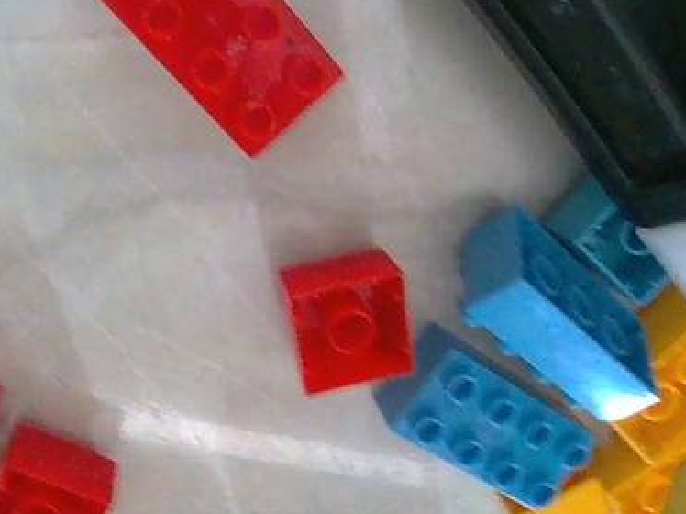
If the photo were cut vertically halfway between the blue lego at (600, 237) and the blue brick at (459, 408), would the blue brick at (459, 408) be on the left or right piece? left
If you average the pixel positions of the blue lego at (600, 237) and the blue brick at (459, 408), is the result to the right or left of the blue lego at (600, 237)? left
